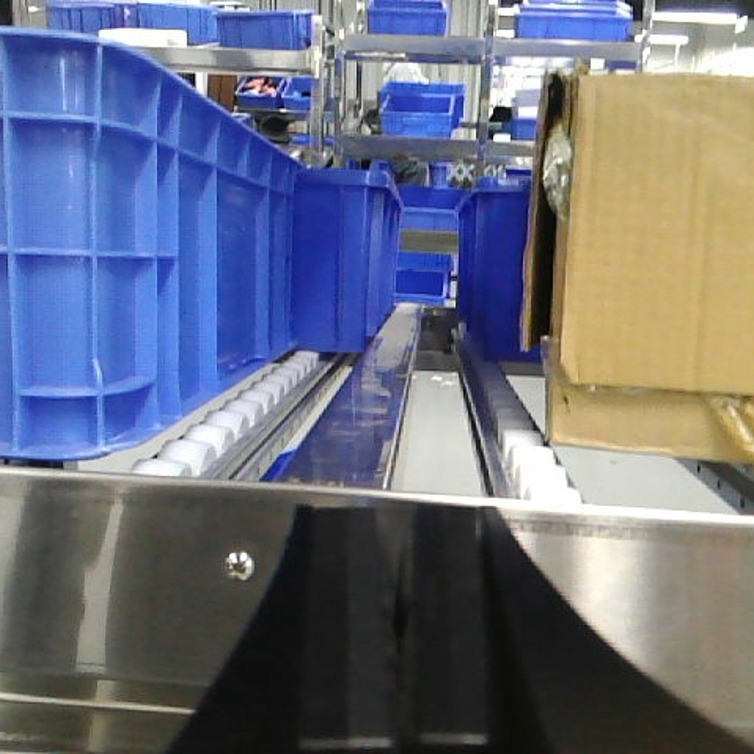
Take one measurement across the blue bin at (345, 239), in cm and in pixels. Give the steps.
True span ≈ 17.2 cm
Edges: (340, 350), (349, 169)
Span in pixels = √((349 - 340)² + (350 - 169)²) = 181 px
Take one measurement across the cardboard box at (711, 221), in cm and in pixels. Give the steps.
True span ≈ 19.5 cm
Edges: (711, 77), (711, 459)
Span in pixels = 459 - 77 = 382 px
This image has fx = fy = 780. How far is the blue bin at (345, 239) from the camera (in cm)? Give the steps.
Depth = focal length · true span / span in pixels = 780 · 17.2 / 181 = 74.1 cm
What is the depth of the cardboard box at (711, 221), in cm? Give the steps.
Depth = focal length · true span / span in pixels = 780 · 19.5 / 382 = 39.8 cm
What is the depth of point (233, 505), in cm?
24.9
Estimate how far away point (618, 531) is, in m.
0.25
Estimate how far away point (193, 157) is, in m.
0.39
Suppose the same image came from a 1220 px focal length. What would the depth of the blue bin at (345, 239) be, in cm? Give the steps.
Depth = focal length · true span / span in pixels = 1220 · 17.2 / 181 = 115.9 cm
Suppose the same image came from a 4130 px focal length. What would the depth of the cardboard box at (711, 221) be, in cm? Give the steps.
Depth = focal length · true span / span in pixels = 4130 · 19.5 / 382 = 210.8 cm
